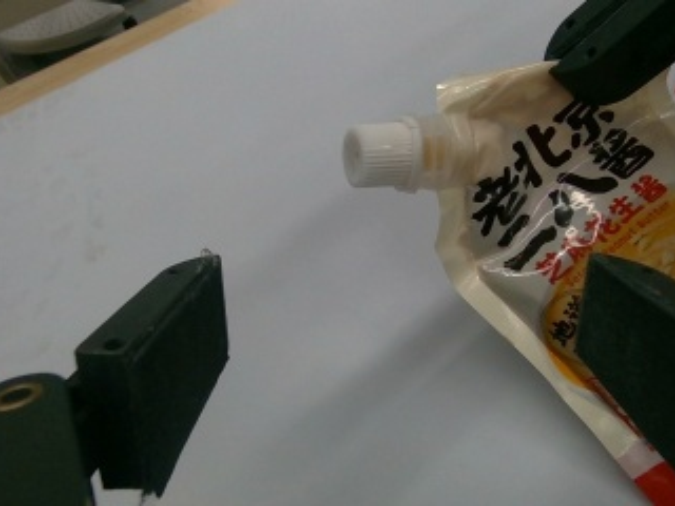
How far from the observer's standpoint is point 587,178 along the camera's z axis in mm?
144

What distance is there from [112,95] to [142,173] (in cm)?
9.8

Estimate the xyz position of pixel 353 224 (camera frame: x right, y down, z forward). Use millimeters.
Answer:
(8, -14, 229)

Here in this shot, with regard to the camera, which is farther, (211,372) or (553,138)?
(553,138)

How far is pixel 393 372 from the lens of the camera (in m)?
0.182

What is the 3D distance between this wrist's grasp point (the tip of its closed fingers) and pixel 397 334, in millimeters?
85

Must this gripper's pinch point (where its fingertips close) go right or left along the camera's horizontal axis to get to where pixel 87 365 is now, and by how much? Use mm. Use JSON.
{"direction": "left", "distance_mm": 50}

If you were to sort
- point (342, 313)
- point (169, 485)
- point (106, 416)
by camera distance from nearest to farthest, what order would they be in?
point (106, 416)
point (169, 485)
point (342, 313)

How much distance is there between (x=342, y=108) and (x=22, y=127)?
23.0 cm

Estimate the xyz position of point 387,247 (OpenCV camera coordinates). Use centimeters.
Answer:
(2.4, -0.3, 21.8)

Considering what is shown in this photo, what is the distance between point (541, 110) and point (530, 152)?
0.043 ft

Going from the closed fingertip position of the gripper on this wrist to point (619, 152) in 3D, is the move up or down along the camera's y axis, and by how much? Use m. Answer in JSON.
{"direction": "up", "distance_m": 0.038}

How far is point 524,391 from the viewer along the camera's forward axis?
0.557ft

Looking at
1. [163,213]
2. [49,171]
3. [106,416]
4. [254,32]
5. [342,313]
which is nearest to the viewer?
[106,416]

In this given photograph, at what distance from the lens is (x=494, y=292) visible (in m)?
0.151

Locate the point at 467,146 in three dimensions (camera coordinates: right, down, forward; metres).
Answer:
(0.038, -0.032, 0.134)

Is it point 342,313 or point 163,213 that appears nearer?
point 342,313

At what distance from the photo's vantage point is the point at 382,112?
0.908 ft

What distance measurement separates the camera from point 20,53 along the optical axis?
1.580 metres

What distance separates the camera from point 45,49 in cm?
156.9

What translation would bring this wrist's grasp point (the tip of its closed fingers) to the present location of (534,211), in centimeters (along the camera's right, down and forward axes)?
(5.0, -2.0, 3.5)

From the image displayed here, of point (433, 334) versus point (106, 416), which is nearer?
point (106, 416)

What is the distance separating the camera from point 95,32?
1.603 m

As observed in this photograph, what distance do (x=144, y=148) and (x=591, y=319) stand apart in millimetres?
278

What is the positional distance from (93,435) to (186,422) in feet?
0.056

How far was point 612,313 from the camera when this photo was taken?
0.275ft

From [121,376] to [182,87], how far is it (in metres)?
0.304
